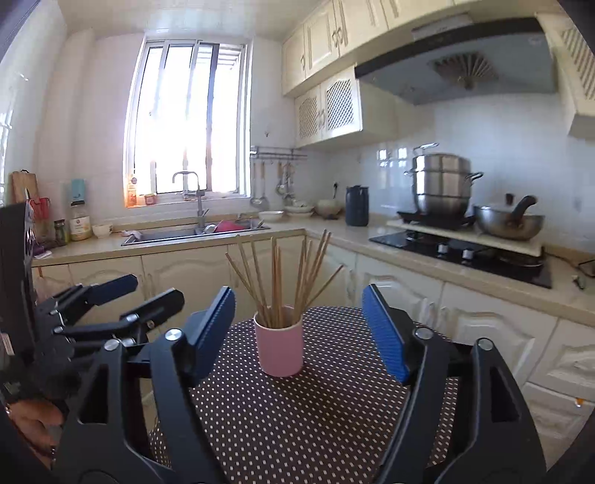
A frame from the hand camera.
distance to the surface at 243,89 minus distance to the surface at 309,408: 1272 mm
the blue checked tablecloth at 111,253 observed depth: not in frame
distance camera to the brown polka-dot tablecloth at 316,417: 250 mm
